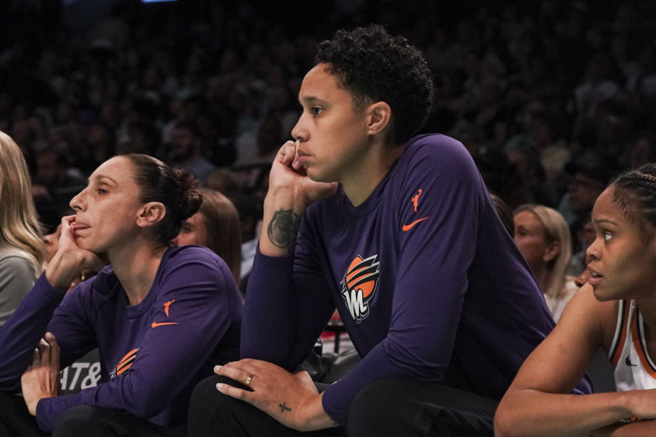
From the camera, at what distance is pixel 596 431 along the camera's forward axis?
382 centimetres

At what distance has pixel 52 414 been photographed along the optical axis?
5156 millimetres

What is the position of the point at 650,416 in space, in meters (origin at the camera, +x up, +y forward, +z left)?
(-0.39, 3.62, -0.63)

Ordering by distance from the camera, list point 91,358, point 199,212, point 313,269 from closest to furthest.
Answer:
point 313,269 < point 91,358 < point 199,212

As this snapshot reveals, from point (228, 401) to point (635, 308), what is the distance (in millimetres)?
992

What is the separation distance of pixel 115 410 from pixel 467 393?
125 centimetres

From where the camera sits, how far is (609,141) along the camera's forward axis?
12844 millimetres

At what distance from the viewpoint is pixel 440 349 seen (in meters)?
4.13

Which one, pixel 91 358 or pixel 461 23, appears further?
pixel 461 23

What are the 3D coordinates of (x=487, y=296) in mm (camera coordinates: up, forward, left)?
(-188, 4441, -384)

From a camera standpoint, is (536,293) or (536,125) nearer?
(536,293)

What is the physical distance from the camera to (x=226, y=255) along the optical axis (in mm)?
7926

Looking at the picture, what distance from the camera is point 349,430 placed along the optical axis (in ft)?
13.1

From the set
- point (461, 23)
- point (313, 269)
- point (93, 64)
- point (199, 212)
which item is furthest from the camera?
point (93, 64)

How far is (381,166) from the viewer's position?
4734 mm

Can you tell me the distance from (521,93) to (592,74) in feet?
1.99

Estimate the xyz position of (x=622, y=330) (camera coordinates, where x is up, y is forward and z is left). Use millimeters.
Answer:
(-253, 4184, -668)

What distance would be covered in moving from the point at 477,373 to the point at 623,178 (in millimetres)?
663

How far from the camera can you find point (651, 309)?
4074mm

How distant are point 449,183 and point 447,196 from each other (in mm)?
46

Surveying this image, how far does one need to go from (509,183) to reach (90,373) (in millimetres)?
4732

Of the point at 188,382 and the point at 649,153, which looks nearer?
the point at 188,382

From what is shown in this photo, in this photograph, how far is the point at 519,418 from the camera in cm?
388
